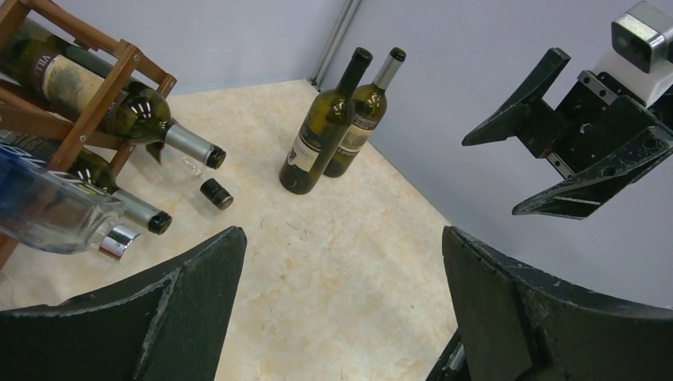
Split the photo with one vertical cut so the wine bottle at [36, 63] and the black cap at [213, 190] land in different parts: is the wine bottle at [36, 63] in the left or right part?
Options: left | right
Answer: left
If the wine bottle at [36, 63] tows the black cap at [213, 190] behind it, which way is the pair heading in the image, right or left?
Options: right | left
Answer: left
